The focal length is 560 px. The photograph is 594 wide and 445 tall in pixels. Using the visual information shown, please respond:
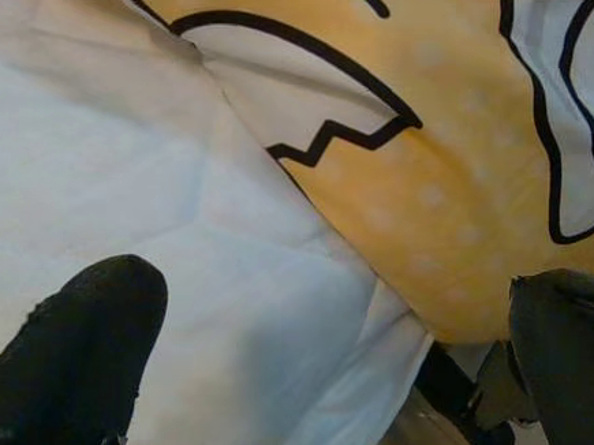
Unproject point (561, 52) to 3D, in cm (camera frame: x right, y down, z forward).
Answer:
(11.5, -7.3, 24.4)

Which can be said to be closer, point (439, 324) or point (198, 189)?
point (198, 189)

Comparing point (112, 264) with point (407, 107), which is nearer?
point (112, 264)

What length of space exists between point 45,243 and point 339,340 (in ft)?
0.45

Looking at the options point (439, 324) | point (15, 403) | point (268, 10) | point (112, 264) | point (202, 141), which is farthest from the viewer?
point (439, 324)

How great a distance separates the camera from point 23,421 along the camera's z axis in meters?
0.06

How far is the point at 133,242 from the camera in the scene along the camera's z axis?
228 millimetres

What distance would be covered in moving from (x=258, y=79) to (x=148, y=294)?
150mm

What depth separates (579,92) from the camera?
0.25 meters

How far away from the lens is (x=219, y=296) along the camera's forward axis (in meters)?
0.23

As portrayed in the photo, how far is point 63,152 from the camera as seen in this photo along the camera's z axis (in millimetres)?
239

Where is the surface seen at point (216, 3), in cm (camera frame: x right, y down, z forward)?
(-3.1, -8.4, 21.6)

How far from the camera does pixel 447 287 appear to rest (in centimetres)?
26.6

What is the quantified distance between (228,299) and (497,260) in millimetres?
133

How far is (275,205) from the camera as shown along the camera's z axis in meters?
0.24

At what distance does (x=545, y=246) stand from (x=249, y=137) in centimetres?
16.1

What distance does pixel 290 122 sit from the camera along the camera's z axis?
8.98 inches

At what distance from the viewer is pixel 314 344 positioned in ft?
0.83

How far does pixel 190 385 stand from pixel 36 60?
0.17m

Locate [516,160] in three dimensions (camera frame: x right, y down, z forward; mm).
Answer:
(98, -27, 249)

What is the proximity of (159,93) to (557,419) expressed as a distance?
8.40 inches

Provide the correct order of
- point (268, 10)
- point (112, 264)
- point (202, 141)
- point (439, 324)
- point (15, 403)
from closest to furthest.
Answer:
point (15, 403) < point (112, 264) < point (268, 10) < point (202, 141) < point (439, 324)

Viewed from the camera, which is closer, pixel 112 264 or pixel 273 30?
pixel 112 264
